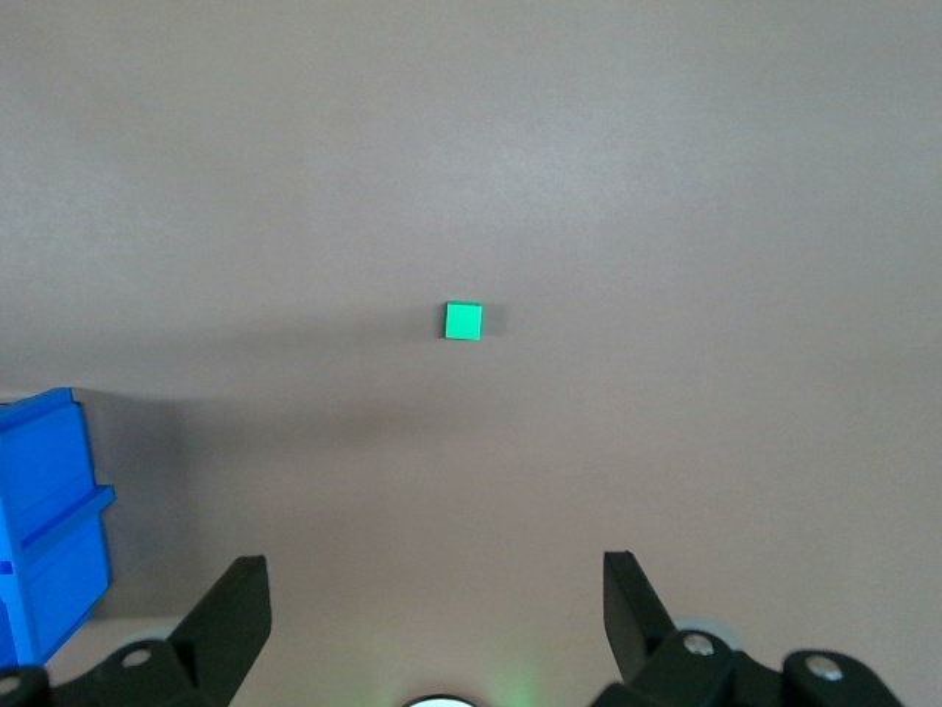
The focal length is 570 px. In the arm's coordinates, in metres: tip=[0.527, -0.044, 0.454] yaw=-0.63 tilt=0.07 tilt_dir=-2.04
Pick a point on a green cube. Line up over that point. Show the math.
Green cube: pixel (462, 315)
Where the gripper would land: (454, 335)
Gap right in the image ≈ 0.009 m
Gap up in the image ≈ 0.020 m
Image right, in the arm's axes = (cos(yaw), sin(yaw)) = (cos(-0.63), sin(-0.63)) = (0.808, -0.589)
Image up, in the arm's axes = (-sin(yaw), cos(yaw)) = (0.589, 0.808)
Move = gap right × image right + gap up × image up = 0.009 × (0.808, -0.589) + 0.020 × (0.589, 0.808) = (0.019, 0.011) m
Target = tip + move = (0.527, -0.044) + (0.019, 0.011) = (0.546, -0.033) m
Distance to move = √(0.019² + 0.011²) = 0.022 m
Already lined up (within 0.02 m)? 0.022 ≥ 0.02, so no
